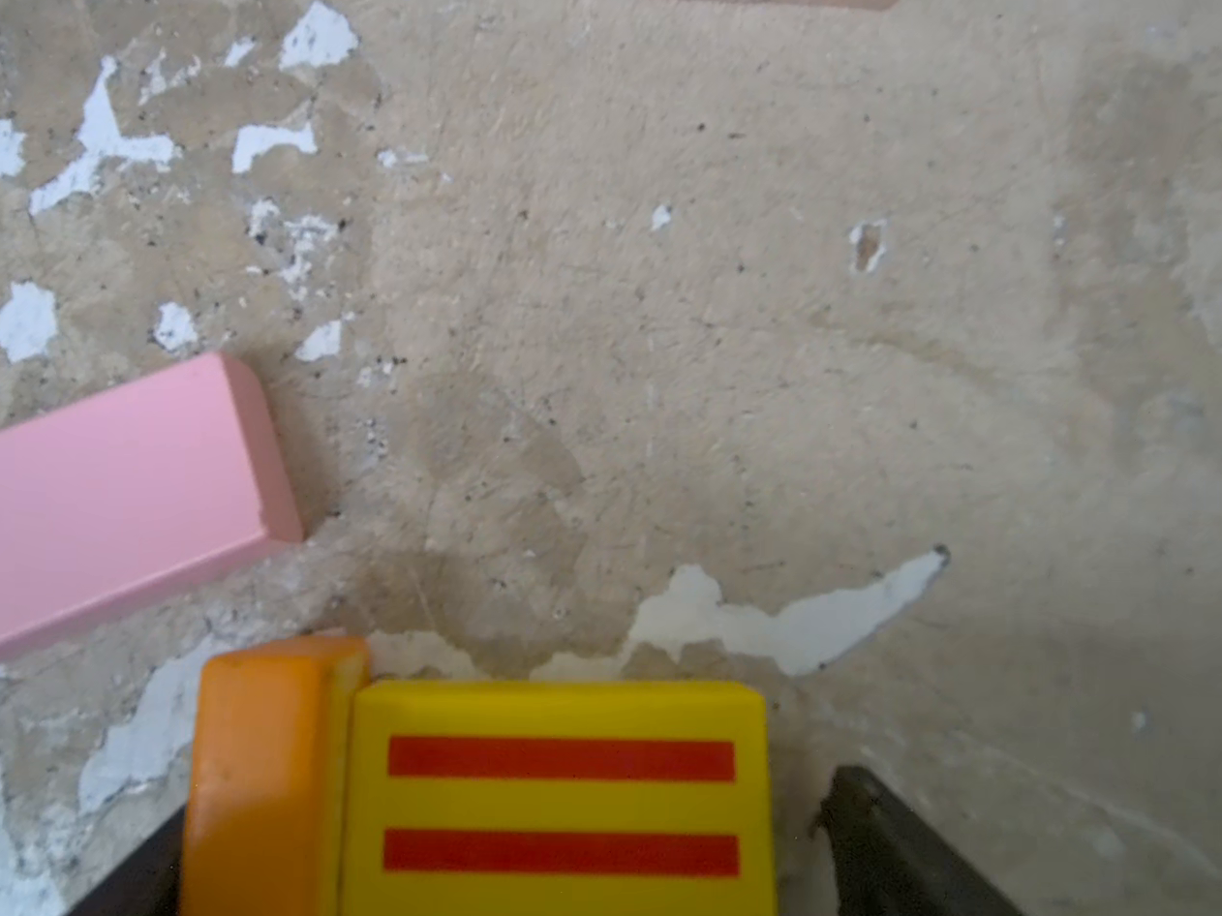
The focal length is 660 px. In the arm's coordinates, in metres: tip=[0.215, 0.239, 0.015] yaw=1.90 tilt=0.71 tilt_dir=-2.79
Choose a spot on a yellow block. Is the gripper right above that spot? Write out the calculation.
Yellow block: pixel (544, 806)
Spot straight below the gripper: (532, 810)
Gap right in the picture ≈ 0.001 m
Gap up in the picture ≈ 0.004 m
Picture right, in the arm's axes = (cos(yaw), sin(yaw)) = (cos(1.90), sin(1.90)) = (-0.323, 0.946)
Picture up, in the arm's axes = (-sin(yaw), cos(yaw)) = (-0.946, -0.323)
Move = gap right · picture right + gap up · picture up = 0.001 · (-0.323, 0.946) + 0.004 · (-0.946, -0.323) = (-0.004, 0.000) m
Target = tip + move = (0.215, 0.239) + (-0.004, 0.000) = (0.211, 0.239) m
Length of the move = √((-0.004)² + 0.000²) = 0.004 m
Lined up (within 0.02 m)? 0.004 < 0.02, so yes
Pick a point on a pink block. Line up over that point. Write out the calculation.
Pink block: pixel (118, 499)
Spot straight below the gripper: (532, 810)
Gap right in the picture ≈ -0.061 m
Gap up in the picture ≈ 0.042 m
Picture right, in the arm's axes = (cos(yaw), sin(yaw)) = (cos(1.90), sin(1.90)) = (-0.323, 0.946)
Picture up, in the arm's axes = (-sin(yaw), cos(yaw)) = (-0.946, -0.323)
Move = gap right · picture right + gap up · picture up = -0.061 · (-0.323, 0.946) + 0.042 · (-0.946, -0.323) = (-0.020, -0.071) m
Target = tip + move = (0.215, 0.239) + (-0.020, -0.071) = (0.195, 0.168) m
Length of the move = √((-0.020)² + (-0.071)²) = 0.074 m
Already lined up (within 0.02 m)? 0.074 ≥ 0.02, so no
